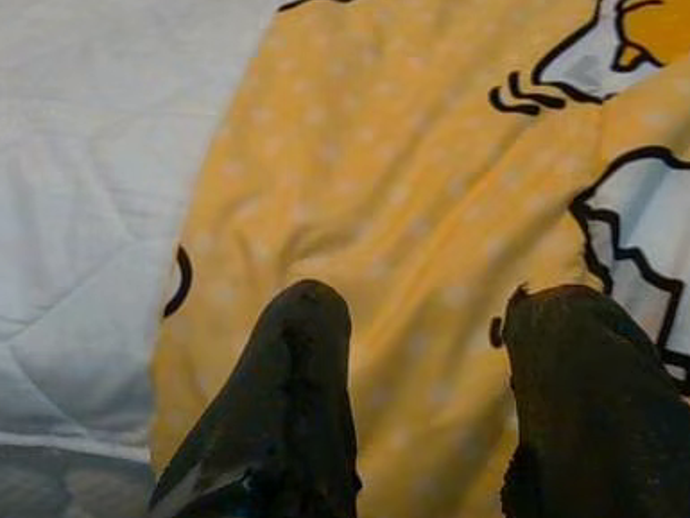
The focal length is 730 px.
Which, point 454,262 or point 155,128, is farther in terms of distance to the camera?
point 155,128

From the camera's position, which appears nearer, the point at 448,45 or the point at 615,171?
the point at 615,171

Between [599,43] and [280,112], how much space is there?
0.188 metres

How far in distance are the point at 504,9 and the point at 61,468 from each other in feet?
1.224

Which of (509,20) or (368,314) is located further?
(509,20)

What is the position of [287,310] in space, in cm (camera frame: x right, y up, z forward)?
(-0.7, -0.6, 8.9)

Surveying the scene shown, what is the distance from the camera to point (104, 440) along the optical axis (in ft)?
1.255

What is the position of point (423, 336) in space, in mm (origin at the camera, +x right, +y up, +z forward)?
(35, -34, 322)

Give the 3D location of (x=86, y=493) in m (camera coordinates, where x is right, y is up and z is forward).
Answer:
(-0.146, -0.133, 0.417)

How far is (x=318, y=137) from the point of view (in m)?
0.381

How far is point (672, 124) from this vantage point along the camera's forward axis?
347 millimetres

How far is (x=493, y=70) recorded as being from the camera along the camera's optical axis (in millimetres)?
404

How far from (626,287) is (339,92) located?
18.6 centimetres

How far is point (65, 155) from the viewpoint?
426mm

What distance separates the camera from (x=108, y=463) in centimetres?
39.3

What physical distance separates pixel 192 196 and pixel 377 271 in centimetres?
10.4

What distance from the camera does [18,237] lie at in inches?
15.56

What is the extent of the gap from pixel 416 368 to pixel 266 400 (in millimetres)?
256

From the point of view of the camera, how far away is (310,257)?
34.5 centimetres

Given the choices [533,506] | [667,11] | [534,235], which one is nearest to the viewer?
[533,506]

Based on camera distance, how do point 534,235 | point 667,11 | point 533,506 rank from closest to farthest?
point 533,506
point 534,235
point 667,11

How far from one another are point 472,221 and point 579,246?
5.0 centimetres

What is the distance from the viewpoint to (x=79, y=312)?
37.4cm
